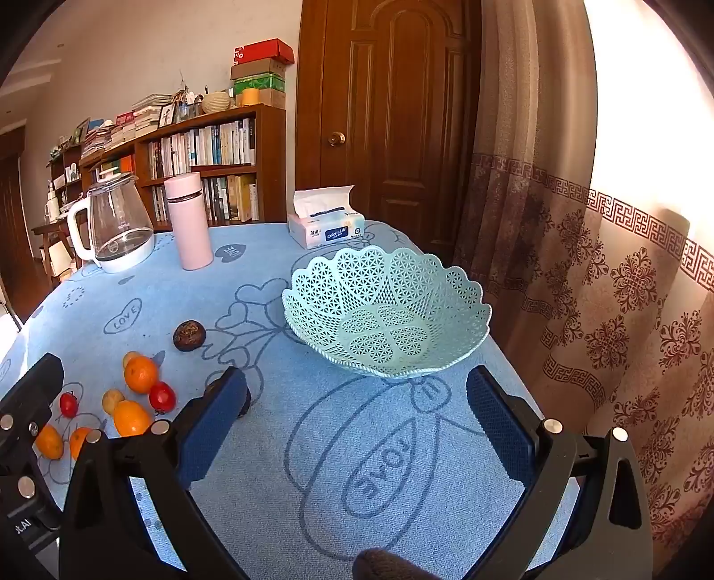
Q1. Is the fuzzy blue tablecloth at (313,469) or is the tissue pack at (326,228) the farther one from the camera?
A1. the tissue pack

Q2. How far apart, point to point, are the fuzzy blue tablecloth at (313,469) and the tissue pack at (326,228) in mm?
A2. approximately 402 mm

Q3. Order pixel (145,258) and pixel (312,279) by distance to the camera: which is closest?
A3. pixel (312,279)

